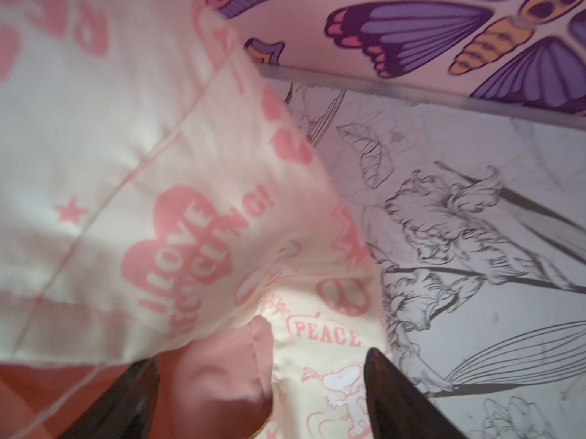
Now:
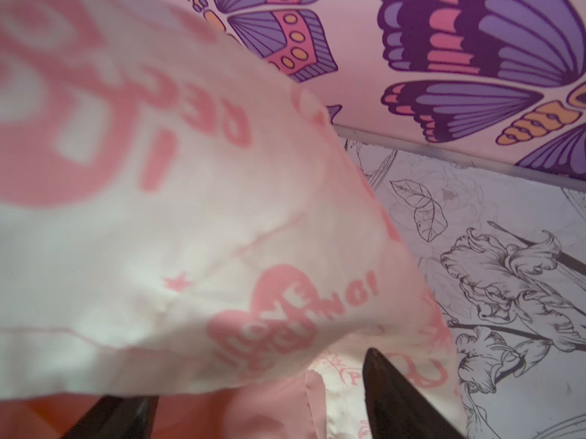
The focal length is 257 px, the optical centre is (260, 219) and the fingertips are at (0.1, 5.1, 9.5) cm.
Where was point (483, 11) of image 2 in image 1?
out of view
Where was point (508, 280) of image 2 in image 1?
[449, 221]
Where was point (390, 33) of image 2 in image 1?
out of view
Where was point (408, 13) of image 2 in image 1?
out of view
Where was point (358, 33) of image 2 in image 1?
out of view
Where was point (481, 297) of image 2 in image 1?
[422, 241]
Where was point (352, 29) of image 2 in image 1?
out of view
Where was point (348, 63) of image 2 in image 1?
out of view
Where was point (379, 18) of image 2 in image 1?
out of view
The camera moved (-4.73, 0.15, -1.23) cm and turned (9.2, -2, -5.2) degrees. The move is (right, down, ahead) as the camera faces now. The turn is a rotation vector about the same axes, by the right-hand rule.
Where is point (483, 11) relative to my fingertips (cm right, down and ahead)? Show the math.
In image 1: out of view, so can't triangulate
Estimated depth ~ 18.7 cm
Right of the camera ~ 16.3 cm
Down from the camera ~ -14.2 cm
Offset = (right, down, depth) - fingertips = (16.3, -14.2, 18.7) - (0.1, 5.1, 9.5) = (16.2, -19.3, 9.2) cm
Between the fingers? no
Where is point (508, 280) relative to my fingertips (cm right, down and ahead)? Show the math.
In image 1: (449, 221)
Lens distortion: small
Corrected for the turn = (449, 221) rotated by (-9.2, 2, 5.2) degrees = (464, 282)
Disparity in x = 464 - 508 = -44 px
Pixels from centre = 464 - 260 = 204 px
Depth = (focal length * move right - pixels from centre * move ahead) / disparity = (257 * (-4.73) - 204 * (-1.23)) / (-44) = (-1215.61 - (-250.92)) / (-44) = -964.69 / (-44) = 21.9 cm
Right of the camera ~ 21.3 cm
Down from the camera ~ 4.9 cm
Offset = (right, down, depth) - fingertips = (21.3, 4.9, 21.9) - (0.1, 5.1, 9.5) = (21.2, -0.2, 12.4) cm
Between the fingers? no
